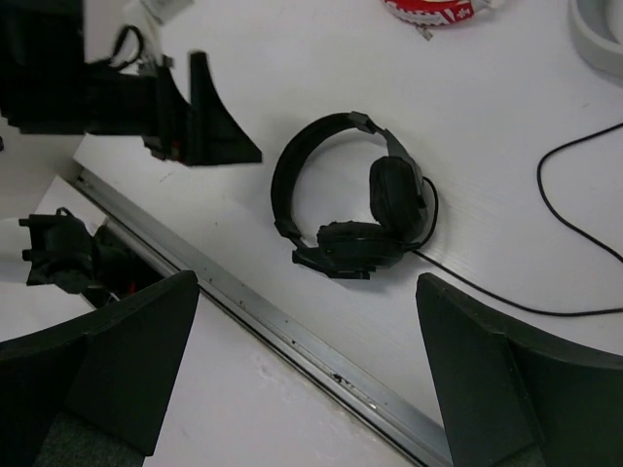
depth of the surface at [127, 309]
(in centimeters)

approximately 10.0 centimeters

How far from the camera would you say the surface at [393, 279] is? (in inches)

approximately 16.1 inches

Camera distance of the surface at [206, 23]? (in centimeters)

approximately 64.8 centimeters

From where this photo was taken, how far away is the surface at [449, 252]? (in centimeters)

approximately 39.2 centimeters

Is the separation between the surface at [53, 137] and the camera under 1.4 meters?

yep

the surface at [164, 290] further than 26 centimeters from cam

nope

